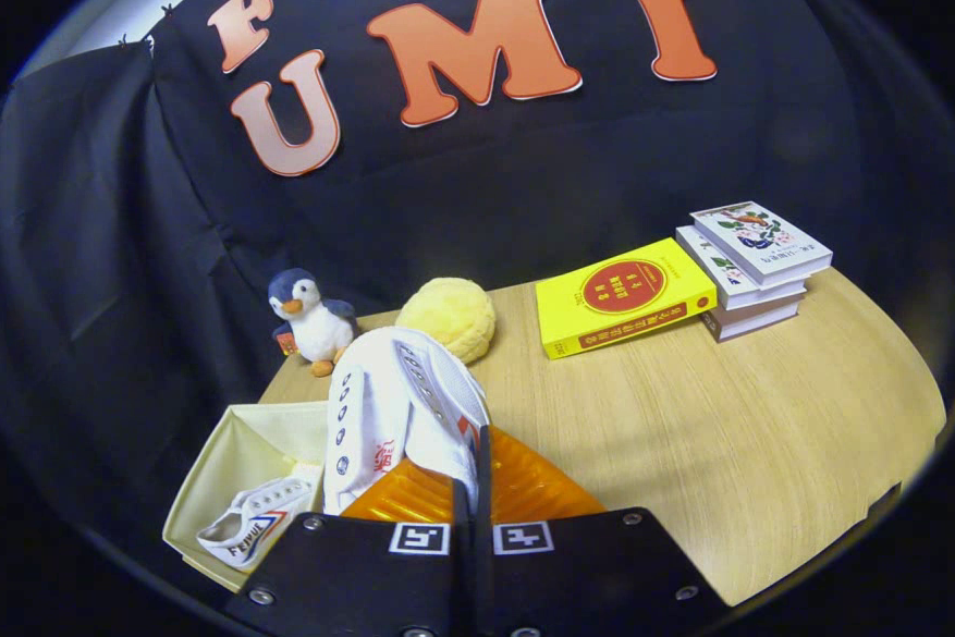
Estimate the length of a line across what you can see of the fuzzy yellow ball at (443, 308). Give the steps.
True size ≈ 13.6 cm
Edge pixels: (417, 293), (493, 337)
Size in pixels = √((493 − 417)² + (337 − 293)²) = 88 px
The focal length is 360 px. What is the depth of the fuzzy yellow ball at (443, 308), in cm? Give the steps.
Depth = focal length × true size / size in pixels = 360 × 13.6 / 88 = 55.6 cm
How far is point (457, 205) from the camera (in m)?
0.72
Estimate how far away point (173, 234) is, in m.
0.73
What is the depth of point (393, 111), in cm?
62.3
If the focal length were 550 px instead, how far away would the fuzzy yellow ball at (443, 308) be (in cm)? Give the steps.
Depth = focal length × true size / size in pixels = 550 × 13.6 / 88 = 85.0 cm
